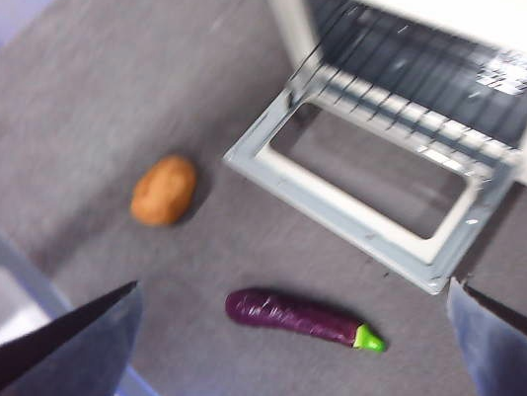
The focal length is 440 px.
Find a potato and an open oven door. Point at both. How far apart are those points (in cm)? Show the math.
Potato: pixel (164, 190), depth ~ 53.6 cm
Open oven door: pixel (325, 202), depth ~ 48.8 cm
Difference in the image plane ~ 19.2 cm
Depth difference = 53.6 - 48.8 = 4.8 cm
Total distance = sqrt(difference in the image plane**2 + depth difference**2) = sqrt(19.2**2 + 4.8**2) = 19.8 cm
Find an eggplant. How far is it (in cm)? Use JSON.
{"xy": [299, 317], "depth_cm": 44.7}
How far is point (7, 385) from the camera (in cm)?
7.3
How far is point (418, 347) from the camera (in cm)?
45.1
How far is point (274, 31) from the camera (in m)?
0.667
